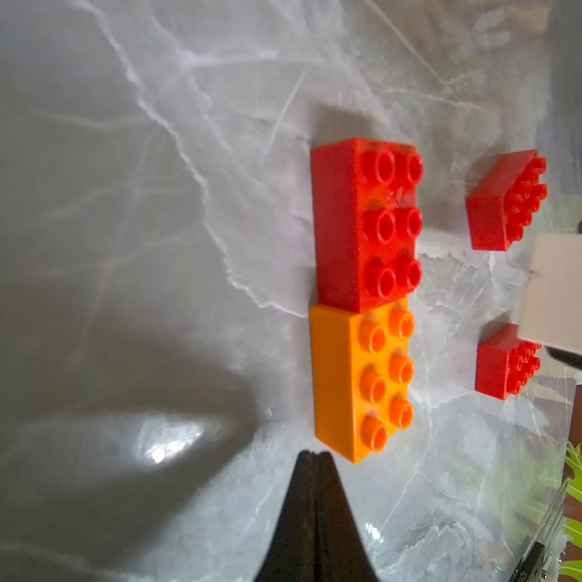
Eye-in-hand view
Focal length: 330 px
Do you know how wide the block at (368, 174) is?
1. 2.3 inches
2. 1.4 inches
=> 2
